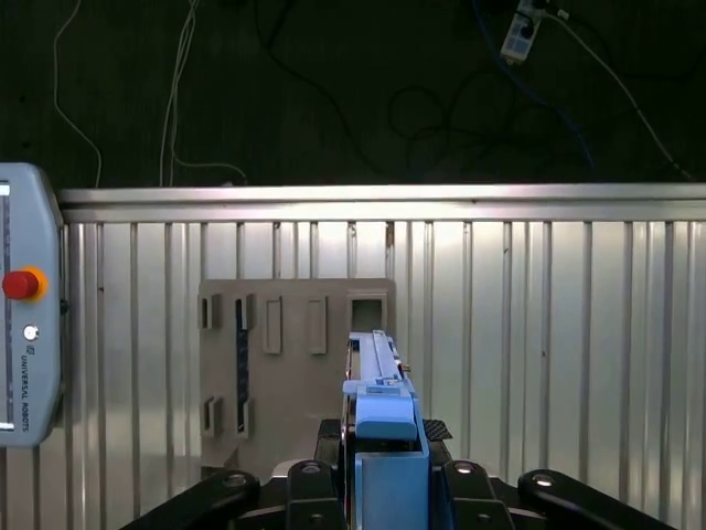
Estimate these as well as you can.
Prompt: Checking: how far is the point at [450, 137] from my camera right now? (Unit: cm) Return JSON.
Response: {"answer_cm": 126.2}

Prompt: From the camera's point of view, which is nearer: the point at [188, 56] or the point at [579, 375]? Return JSON.
Response: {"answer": "point at [579, 375]"}

Prompt: Which of the point at [275, 388] and the point at [327, 124] is the camera farther from? Return JSON.
Response: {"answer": "point at [327, 124]"}

